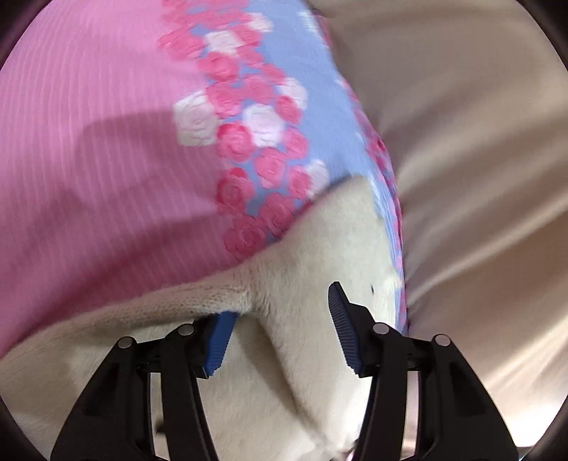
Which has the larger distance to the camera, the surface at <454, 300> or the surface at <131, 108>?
The surface at <454, 300>
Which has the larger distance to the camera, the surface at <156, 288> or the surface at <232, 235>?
The surface at <232, 235>
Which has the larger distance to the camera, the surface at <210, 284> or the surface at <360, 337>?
The surface at <210, 284>
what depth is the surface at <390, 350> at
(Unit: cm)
6.3 cm
